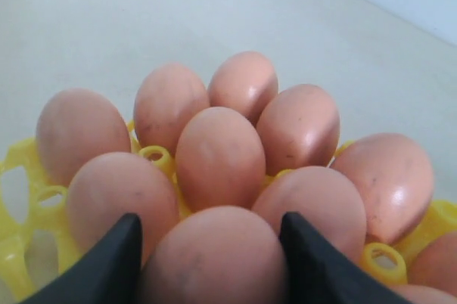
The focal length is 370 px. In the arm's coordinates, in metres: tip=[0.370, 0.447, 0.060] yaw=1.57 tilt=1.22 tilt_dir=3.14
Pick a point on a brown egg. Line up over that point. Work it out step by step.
Brown egg: pixel (211, 277)
Going straight down, the gripper lands at: (211, 239)
Error right in the image ≈ -0.001 m
Error up in the image ≈ -0.024 m
Image right, in the arm's axes = (cos(yaw), sin(yaw)) = (cos(1.57), sin(1.57)) = (0.001, 1.000)
Image up, in the arm's axes = (-sin(yaw), cos(yaw)) = (-1.000, 0.001)
Move = error right * image right + error up * image up = -0.001 * (0.001, 1.000) + (-0.024) * (-1.000, 0.001) = (0.024, -0.001) m
Goal = tip + move = (0.370, 0.447) + (0.024, -0.001) = (0.394, 0.446) m
Distance to move = sqrt(0.024^2 + (-0.001)^2) = 0.024 m
Lined up before moving (within 0.02 m)? 0.024 >= 0.02, so no
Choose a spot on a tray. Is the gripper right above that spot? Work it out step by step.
Tray: pixel (18, 164)
Going straight down, the gripper lands at: (211, 239)
Error right in the image ≈ -0.096 m
Error up in the image ≈ 0.065 m
Image right, in the arm's axes = (cos(yaw), sin(yaw)) = (cos(1.57), sin(1.57)) = (0.001, 1.000)
Image up, in the arm's axes = (-sin(yaw), cos(yaw)) = (-1.000, 0.001)
Move = error right * image right + error up * image up = -0.096 * (0.001, 1.000) + 0.065 * (-1.000, 0.001) = (-0.065, -0.096) m
Goal = tip + move = (0.370, 0.447) + (-0.065, -0.096) = (0.305, 0.351) m
Distance to move = sqrt((-0.065)^2 + (-0.096)^2) = 0.116 m
Lined up (within 0.02 m)? 0.116 >= 0.02, so no
